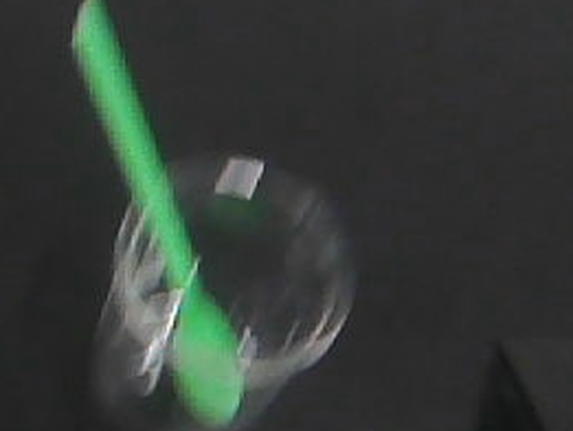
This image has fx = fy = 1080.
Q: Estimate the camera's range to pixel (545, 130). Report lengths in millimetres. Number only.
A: 359
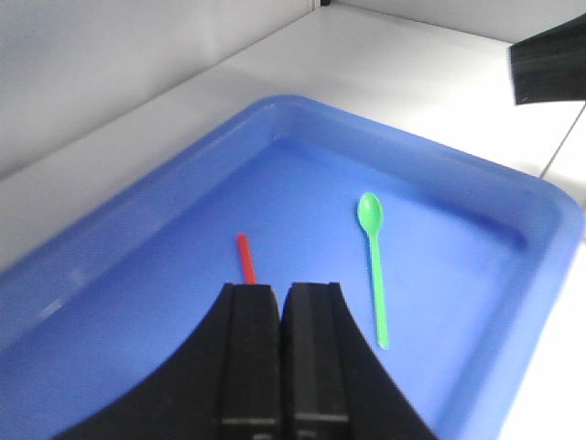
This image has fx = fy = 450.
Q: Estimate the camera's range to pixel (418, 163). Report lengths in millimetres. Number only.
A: 336
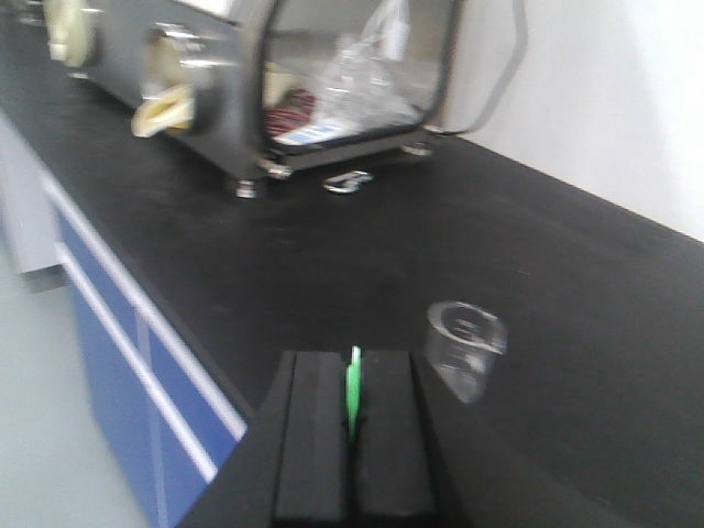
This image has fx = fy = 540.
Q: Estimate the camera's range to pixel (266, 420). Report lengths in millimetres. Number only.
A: 94
